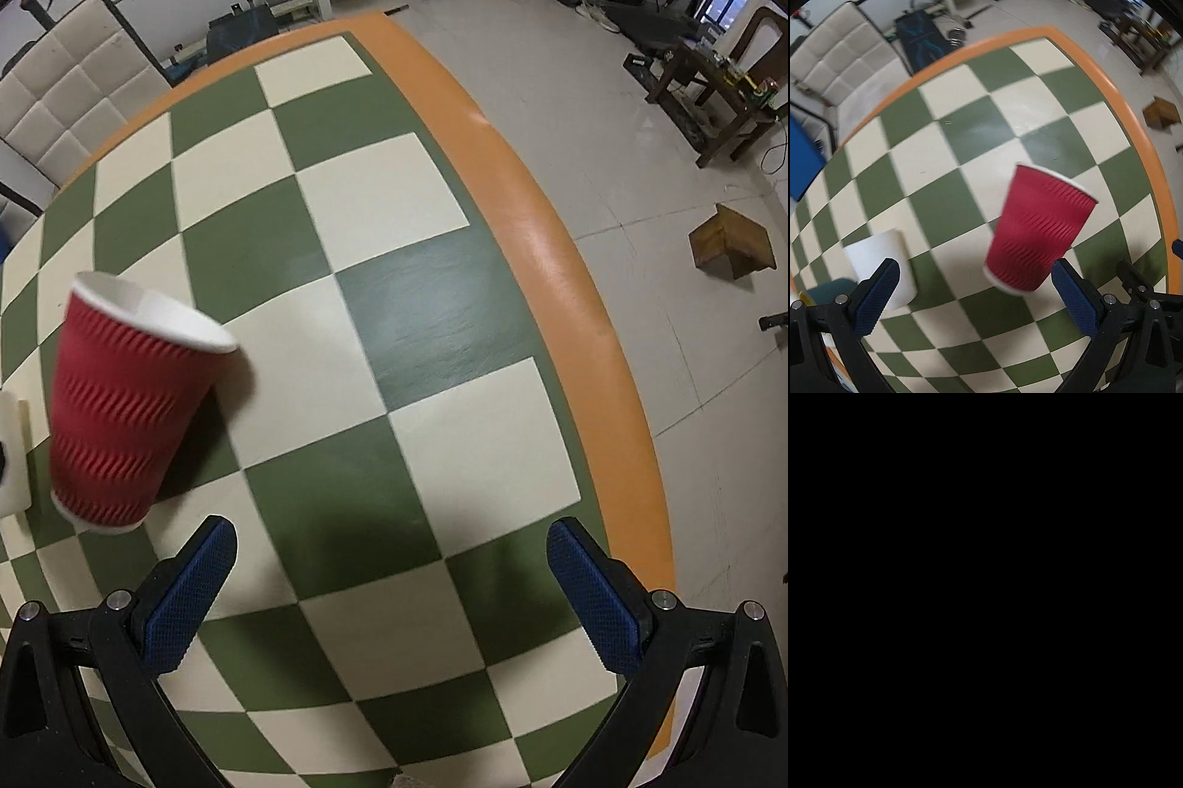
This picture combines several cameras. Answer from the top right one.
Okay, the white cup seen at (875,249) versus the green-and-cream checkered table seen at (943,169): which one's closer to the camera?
white cup
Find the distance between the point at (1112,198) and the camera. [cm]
20.8
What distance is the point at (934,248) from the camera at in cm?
22.8
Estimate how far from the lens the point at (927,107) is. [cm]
24.4
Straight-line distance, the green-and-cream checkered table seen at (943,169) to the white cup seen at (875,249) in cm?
13.0
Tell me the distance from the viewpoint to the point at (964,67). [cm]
24.3
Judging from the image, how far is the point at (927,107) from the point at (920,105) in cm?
1.4
